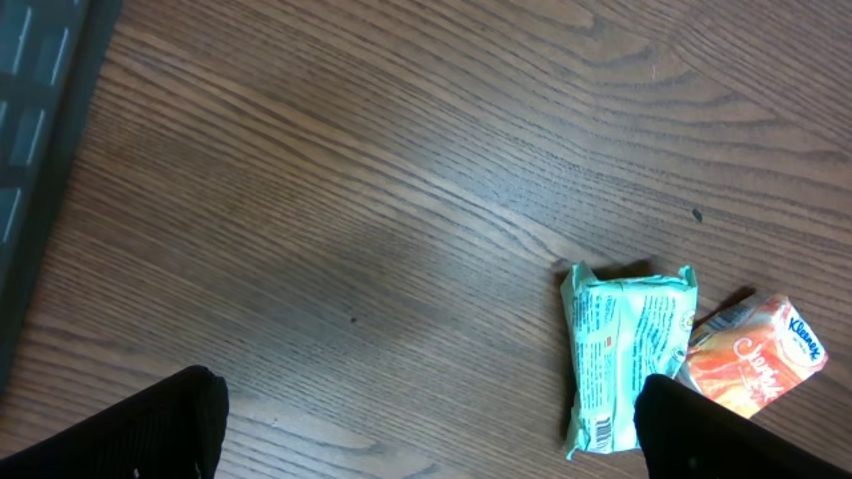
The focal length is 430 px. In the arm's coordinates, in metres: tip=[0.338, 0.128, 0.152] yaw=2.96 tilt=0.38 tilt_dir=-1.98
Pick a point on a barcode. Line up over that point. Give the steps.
Barcode: at (605, 423)
Spot straight below the gripper: (400, 274)
Gap right in the image ~ 0.119 m
Gap up in the image ~ -0.086 m
Image right, in the arm's axes = (cos(yaw), sin(yaw)) = (cos(2.96), sin(2.96)) = (-0.984, 0.181)
Image up, in the arm's axes = (-sin(yaw), cos(yaw)) = (-0.181, -0.984)
Move = gap right * image right + gap up * image up = 0.119 * (-0.984, 0.181) + (-0.086) * (-0.181, -0.984) = (-0.102, 0.106) m
Target = tip + move = (0.338, 0.128) + (-0.102, 0.106) = (0.236, 0.234) m
Length of the move = sqrt((-0.102)**2 + 0.106**2) = 0.147 m
Lined up before the move (within 0.02 m)? 0.147 >= 0.02, so no
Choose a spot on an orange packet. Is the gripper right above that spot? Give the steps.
Orange packet: at (755, 353)
Spot straight below the gripper: (400, 274)
Gap right in the image ~ 0.205 m
Gap up in the image ~ -0.043 m
Image right, in the arm's axes = (cos(yaw), sin(yaw)) = (cos(2.96), sin(2.96)) = (-0.984, 0.181)
Image up, in the arm's axes = (-sin(yaw), cos(yaw)) = (-0.181, -0.984)
Move = gap right * image right + gap up * image up = 0.205 * (-0.984, 0.181) + (-0.043) * (-0.181, -0.984) = (-0.194, 0.079) m
Target = tip + move = (0.338, 0.128) + (-0.194, 0.079) = (0.144, 0.207) m
Length of the move = sqrt((-0.194)**2 + 0.079**2) = 0.209 m
Lined up (within 0.02 m)? 0.209 >= 0.02, so no
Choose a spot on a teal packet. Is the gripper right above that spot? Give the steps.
Teal packet: at (629, 314)
Spot straight below the gripper: (400, 274)
Gap right in the image ~ 0.125 m
Gap up in the image ~ -0.019 m
Image right, in the arm's axes = (cos(yaw), sin(yaw)) = (cos(2.96), sin(2.96)) = (-0.984, 0.181)
Image up, in the arm's axes = (-sin(yaw), cos(yaw)) = (-0.181, -0.984)
Move = gap right * image right + gap up * image up = 0.125 * (-0.984, 0.181) + (-0.019) * (-0.181, -0.984) = (-0.120, 0.041) m
Target = tip + move = (0.338, 0.128) + (-0.120, 0.041) = (0.218, 0.169) m
Length of the move = sqrt((-0.120)**2 + 0.041**2) = 0.127 m
Lined up (within 0.02 m)? 0.127 >= 0.02, so no
